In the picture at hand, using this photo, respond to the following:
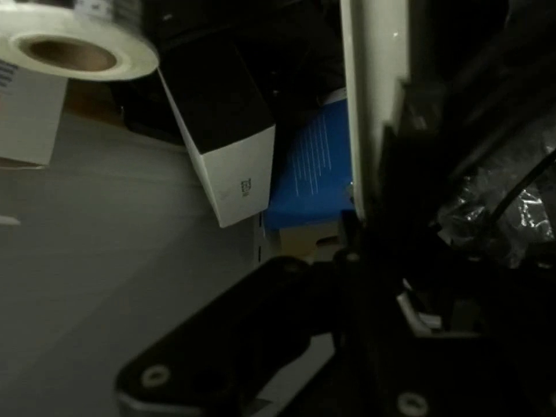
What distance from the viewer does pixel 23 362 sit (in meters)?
0.337

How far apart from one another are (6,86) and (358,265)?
0.630 feet

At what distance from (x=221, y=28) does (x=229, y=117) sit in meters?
0.056

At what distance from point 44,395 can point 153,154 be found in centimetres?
21.4

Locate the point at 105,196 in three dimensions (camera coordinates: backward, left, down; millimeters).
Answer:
(-359, 141, -10)

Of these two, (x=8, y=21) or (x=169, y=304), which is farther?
(x=169, y=304)

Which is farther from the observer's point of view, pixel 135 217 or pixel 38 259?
pixel 135 217

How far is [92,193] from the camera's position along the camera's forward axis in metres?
0.349

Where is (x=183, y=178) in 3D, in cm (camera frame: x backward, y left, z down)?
(-42.5, 9.2, -2.9)

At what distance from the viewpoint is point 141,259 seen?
40.3 cm

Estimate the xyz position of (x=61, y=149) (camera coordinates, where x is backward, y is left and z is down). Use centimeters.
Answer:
(-31.9, 15.5, -4.2)

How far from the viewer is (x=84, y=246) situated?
356 mm

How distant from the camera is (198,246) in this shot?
459 mm

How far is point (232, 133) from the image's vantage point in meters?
0.244

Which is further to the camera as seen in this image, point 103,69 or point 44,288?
point 44,288

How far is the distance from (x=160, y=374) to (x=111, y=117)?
303 millimetres

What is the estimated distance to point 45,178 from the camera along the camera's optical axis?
0.315 metres

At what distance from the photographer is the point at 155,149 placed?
15.34 inches

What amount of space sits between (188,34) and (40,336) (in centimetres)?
25.7

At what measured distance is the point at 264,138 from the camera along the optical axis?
257 millimetres

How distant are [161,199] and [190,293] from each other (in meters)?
0.114

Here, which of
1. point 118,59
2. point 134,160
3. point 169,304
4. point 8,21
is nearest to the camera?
point 8,21

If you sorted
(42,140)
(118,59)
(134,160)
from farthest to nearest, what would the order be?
(134,160) > (42,140) > (118,59)
